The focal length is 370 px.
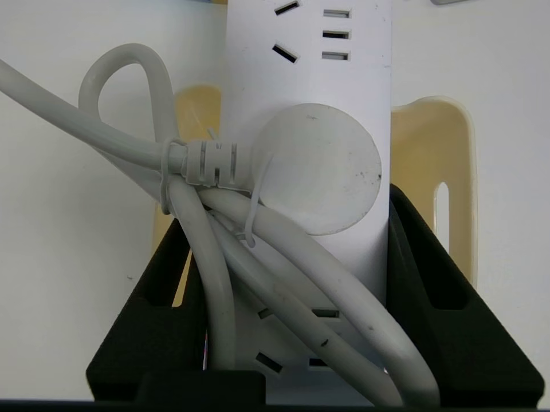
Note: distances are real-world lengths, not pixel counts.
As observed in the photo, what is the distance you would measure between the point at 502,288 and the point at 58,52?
1.221 feet

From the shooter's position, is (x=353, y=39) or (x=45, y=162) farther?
(x=45, y=162)

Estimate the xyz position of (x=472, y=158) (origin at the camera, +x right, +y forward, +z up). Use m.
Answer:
(0.144, 0.277, 0.034)

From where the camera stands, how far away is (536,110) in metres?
0.282

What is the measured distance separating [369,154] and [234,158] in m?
0.036

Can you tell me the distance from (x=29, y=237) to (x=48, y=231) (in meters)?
0.015

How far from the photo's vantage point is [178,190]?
0.095 metres

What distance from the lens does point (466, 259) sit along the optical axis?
0.266 metres

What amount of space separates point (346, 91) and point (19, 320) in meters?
0.274

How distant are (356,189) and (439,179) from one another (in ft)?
0.659

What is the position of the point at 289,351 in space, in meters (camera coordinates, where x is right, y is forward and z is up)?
(0.004, 0.103, -0.040)

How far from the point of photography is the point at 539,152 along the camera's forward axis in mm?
278

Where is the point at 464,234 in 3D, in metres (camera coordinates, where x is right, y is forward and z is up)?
(0.134, 0.269, -0.021)

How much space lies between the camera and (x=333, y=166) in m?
0.099

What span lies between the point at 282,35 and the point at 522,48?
264 millimetres

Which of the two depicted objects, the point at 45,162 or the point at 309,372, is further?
the point at 45,162

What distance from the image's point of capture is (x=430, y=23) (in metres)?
0.291

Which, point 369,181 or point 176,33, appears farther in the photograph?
point 176,33

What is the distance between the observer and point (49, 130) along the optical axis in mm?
274

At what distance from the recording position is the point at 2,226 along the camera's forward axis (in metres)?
0.265

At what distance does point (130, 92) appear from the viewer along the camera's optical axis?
0.904ft
